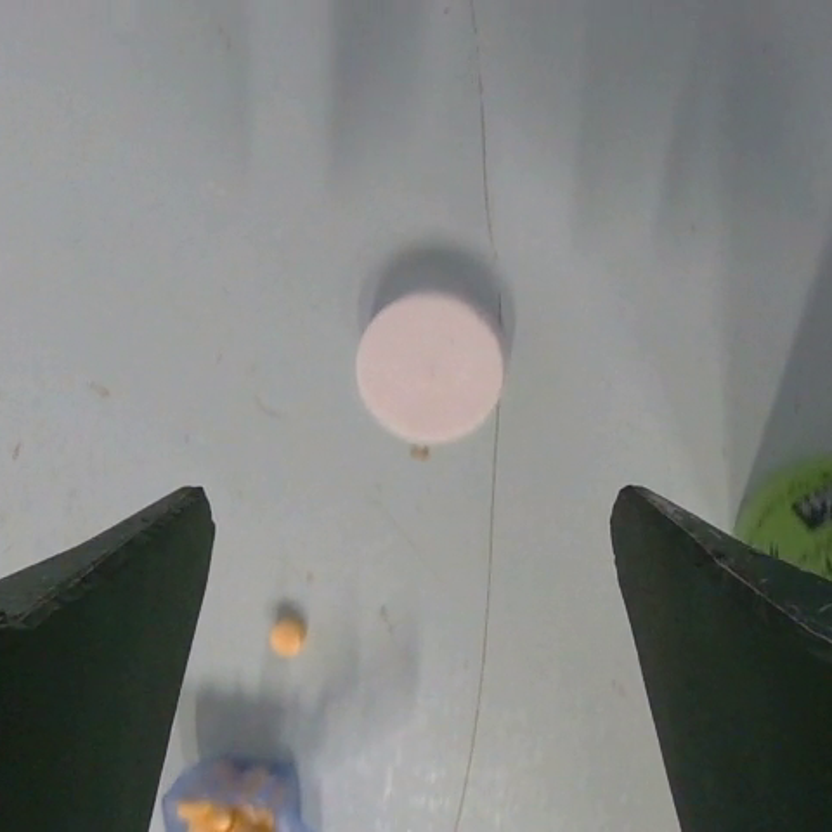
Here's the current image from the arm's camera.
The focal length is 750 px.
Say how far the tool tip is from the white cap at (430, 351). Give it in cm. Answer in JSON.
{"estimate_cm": 5.7}
